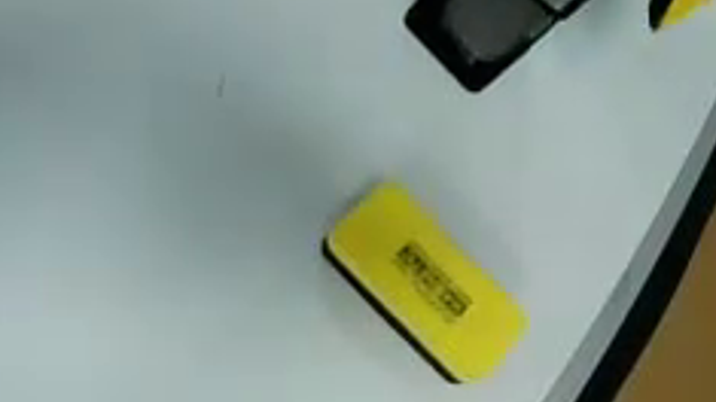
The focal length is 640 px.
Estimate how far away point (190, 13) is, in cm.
35.9
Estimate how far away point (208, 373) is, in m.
0.293
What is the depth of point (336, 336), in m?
0.324
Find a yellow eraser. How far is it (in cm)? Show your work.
Pixel: (394, 248)
Edges: (350, 210), (501, 360)
Span in pixels = √((501 - 350)² + (360 - 210)²) = 213 px
True span ≈ 11.1 cm
Distance from the camera = focal length · true span / span in pixels = 640 · 11.1 / 213 = 33.4 cm
